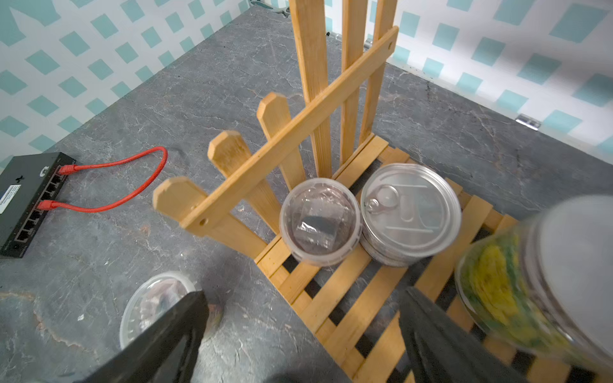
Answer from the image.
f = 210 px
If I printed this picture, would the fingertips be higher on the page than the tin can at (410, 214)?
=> no
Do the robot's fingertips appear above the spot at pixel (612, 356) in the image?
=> yes
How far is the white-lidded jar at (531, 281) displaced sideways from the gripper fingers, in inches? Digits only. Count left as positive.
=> -4.9
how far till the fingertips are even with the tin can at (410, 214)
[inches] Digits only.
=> 3.4
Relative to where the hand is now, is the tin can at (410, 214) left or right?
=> right
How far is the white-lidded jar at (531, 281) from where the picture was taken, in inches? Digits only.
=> 4.6
